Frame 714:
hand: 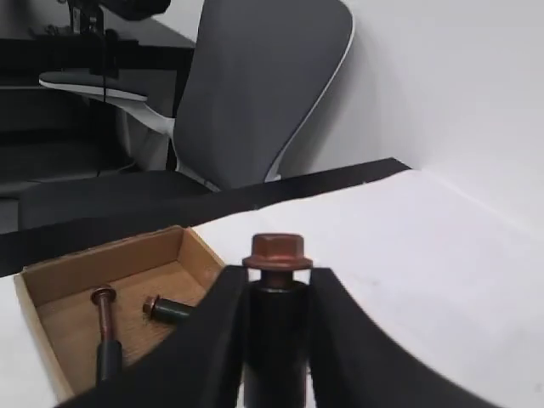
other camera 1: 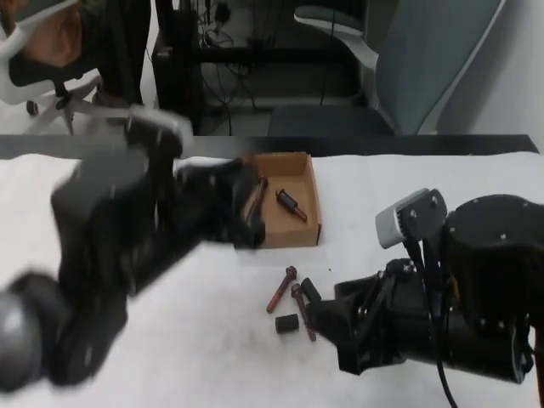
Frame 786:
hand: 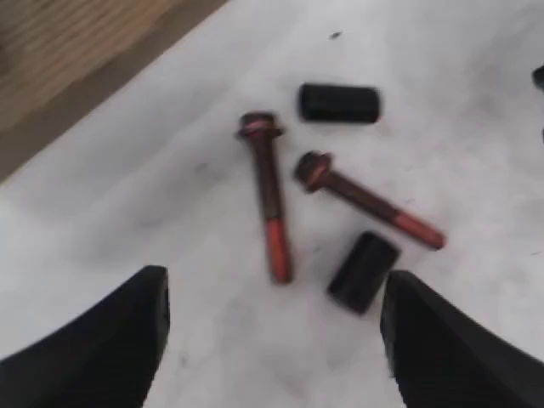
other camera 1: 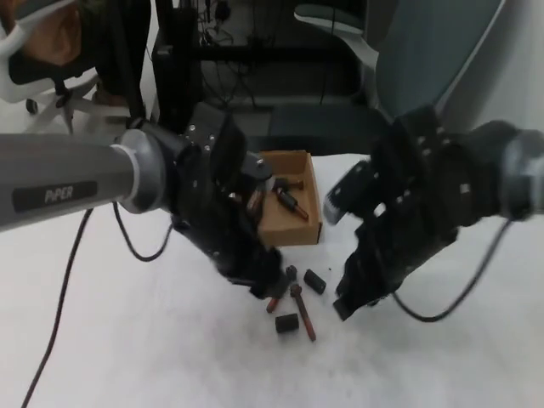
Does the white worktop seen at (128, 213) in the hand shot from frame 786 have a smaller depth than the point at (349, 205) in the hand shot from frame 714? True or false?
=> true
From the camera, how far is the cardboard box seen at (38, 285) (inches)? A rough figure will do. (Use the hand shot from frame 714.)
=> 14
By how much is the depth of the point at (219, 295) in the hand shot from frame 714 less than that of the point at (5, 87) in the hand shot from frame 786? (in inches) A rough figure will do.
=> 3
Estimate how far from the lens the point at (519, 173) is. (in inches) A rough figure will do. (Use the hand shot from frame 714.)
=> 26
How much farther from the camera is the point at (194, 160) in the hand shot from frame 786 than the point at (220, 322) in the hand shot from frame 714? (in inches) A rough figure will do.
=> 4
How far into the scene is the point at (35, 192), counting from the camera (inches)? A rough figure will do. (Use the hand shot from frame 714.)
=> 40
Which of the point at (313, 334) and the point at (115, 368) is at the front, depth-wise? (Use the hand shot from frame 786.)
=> point at (115, 368)
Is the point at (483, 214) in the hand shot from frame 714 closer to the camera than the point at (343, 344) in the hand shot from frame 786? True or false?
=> false
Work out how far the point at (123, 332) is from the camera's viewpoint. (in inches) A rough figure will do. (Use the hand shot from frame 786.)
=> 4
